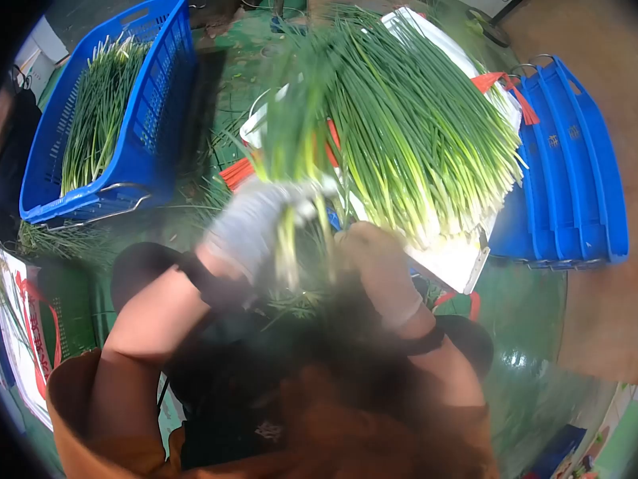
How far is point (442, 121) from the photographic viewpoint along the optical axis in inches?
13.56

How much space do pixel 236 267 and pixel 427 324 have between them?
208 mm

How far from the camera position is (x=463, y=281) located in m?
0.350

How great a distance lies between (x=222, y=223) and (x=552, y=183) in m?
0.727

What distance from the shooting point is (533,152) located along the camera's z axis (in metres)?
0.465

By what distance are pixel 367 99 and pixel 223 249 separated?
0.310 metres

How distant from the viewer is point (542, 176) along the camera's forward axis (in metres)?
0.438

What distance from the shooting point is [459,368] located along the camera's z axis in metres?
0.223

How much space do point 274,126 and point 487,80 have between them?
1.948 feet

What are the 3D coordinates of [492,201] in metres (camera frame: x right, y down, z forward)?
(0.300, -0.068, 0.346)

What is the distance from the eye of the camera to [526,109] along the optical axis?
0.418m

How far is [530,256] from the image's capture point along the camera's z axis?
0.508 m

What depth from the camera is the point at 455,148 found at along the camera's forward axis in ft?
1.116

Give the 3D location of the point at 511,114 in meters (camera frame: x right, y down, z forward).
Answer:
(0.513, -0.347, 0.446)

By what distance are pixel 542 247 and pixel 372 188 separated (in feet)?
1.718

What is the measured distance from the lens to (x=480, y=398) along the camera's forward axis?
21.9cm

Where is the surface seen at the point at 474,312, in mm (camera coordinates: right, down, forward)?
(566, 274, 743)
